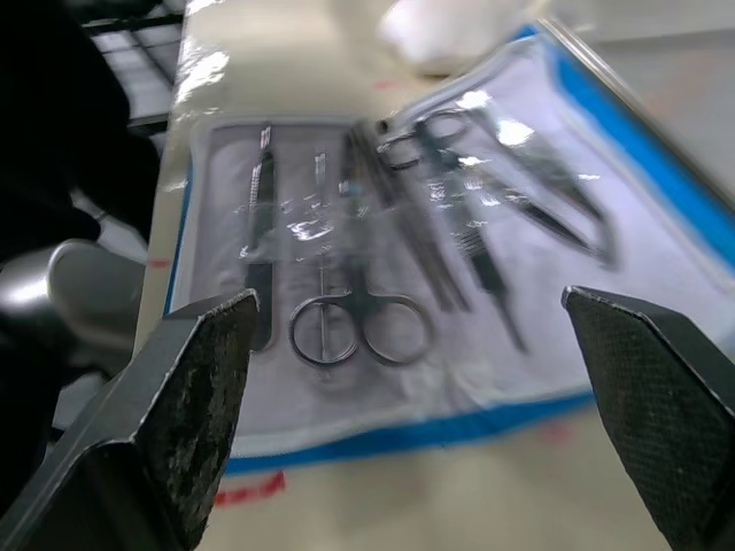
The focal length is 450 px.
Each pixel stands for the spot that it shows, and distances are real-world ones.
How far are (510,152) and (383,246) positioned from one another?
0.077 meters

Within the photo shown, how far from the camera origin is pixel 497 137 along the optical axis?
20.5 centimetres

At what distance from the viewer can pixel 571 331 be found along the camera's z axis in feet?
0.471

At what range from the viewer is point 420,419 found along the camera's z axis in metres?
0.128

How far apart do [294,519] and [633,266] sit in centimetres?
13.8

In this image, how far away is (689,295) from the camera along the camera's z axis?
15.1cm

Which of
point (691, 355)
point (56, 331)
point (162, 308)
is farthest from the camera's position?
point (56, 331)

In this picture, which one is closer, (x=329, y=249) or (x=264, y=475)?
(x=264, y=475)

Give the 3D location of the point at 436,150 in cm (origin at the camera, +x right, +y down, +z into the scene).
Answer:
(3.2, -5.5, 20.5)

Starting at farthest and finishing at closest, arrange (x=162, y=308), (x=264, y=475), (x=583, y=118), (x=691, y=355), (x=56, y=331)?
(x=56, y=331)
(x=583, y=118)
(x=162, y=308)
(x=264, y=475)
(x=691, y=355)

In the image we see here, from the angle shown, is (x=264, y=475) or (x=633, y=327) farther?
(x=264, y=475)

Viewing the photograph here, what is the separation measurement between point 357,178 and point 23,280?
0.254 m

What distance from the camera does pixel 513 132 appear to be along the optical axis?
0.206 meters

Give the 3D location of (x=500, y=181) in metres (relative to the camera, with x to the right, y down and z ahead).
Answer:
(0.056, -0.038, 0.189)

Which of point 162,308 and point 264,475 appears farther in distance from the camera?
point 162,308

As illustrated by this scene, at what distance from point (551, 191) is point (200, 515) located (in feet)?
0.554

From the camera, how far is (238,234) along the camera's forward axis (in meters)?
0.176

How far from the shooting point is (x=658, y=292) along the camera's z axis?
15.2 cm

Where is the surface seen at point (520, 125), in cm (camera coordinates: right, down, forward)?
(7.2, -6.8, 20.8)

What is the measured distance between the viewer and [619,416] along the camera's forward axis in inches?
3.13

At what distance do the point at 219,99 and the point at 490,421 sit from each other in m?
0.223

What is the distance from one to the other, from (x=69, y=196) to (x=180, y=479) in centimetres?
84.0

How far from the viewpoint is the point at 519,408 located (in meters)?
0.129
